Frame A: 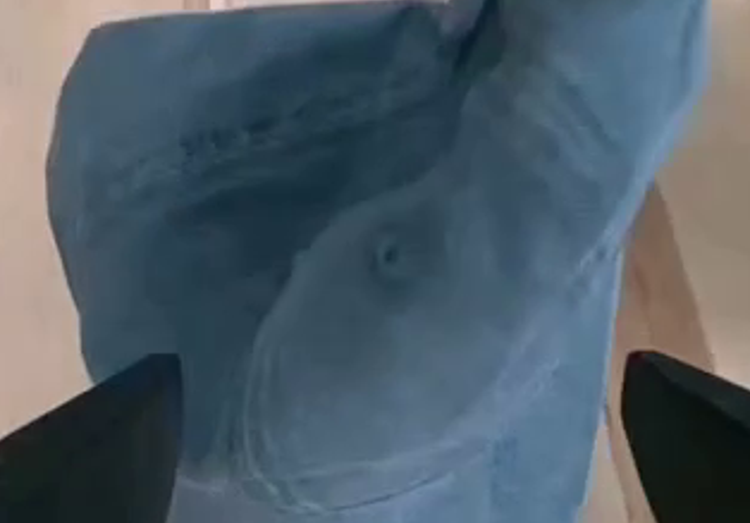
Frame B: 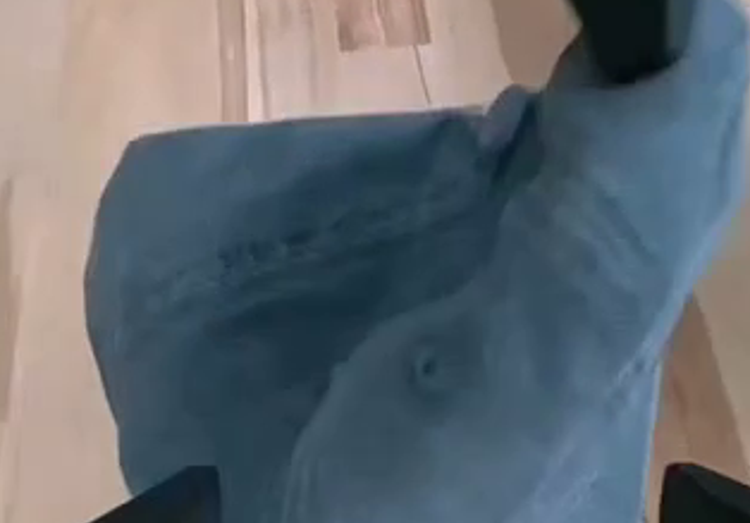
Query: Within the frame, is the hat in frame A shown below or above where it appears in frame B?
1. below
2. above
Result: 2.
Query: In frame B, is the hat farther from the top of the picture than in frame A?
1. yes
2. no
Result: 1.
